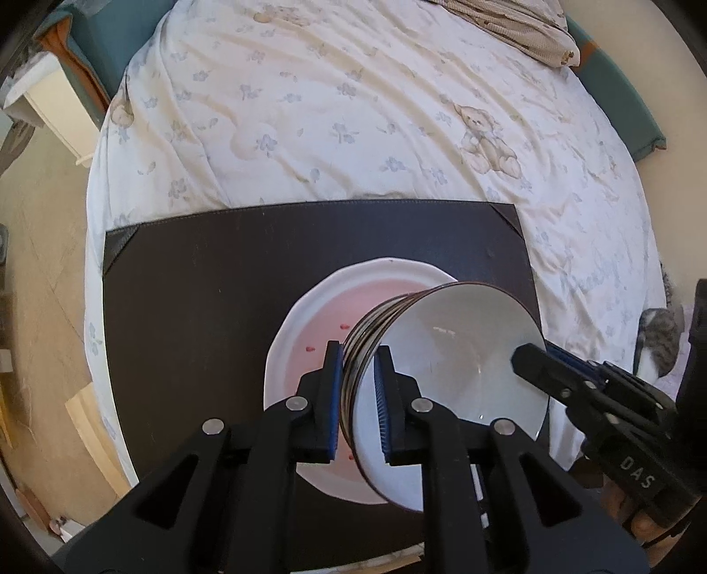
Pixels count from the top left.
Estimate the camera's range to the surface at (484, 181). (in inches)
12.1in
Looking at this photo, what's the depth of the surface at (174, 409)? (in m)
0.183m
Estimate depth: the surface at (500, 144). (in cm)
32.3cm
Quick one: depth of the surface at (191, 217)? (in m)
0.216m
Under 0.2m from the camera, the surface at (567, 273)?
No
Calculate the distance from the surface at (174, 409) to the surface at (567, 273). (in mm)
491mm
